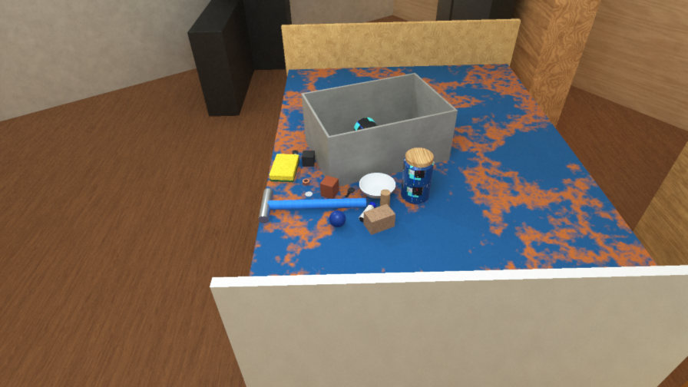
(1) how far away is the box seen at 378,219 from the bowl seen at 376,184
Use cm.
Solution: Approx. 18.5 centimetres.
(2) At what distance from the camera does the hammer seen at 304,204 appear? Use cm.
Solution: Approx. 111.5 centimetres.
(3) What's the range from the camera to the point at 520,97? Use cm.
Solution: Approx. 157.4 centimetres.
(4) For this image, determine the depth of the point at 438,117. Use cm.
Solution: Approx. 117.0 centimetres.
(5) What's the z-distance of the block seen at 329,187 from the camera? Use cm.
Solution: Approx. 113.6 centimetres.
(6) For this image, determine the depth of the bowl seen at 376,184. Use cm.
Solution: Approx. 119.7 centimetres.
